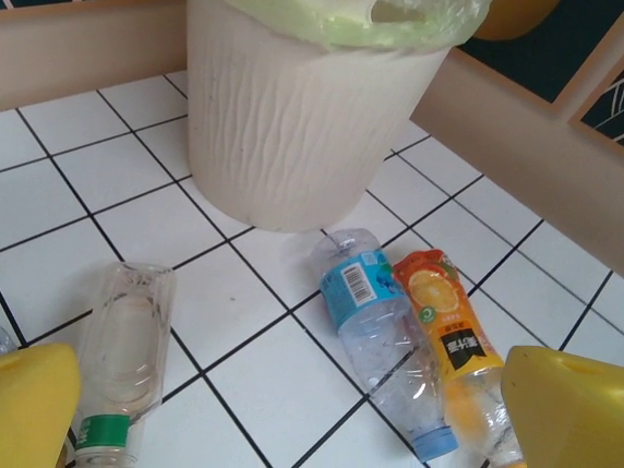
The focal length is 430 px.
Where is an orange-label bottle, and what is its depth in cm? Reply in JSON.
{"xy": [429, 277], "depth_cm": 40.1}
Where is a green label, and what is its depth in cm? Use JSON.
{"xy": [102, 430], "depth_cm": 26.9}
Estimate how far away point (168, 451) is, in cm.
31.1
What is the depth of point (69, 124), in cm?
51.7
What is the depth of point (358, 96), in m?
0.336
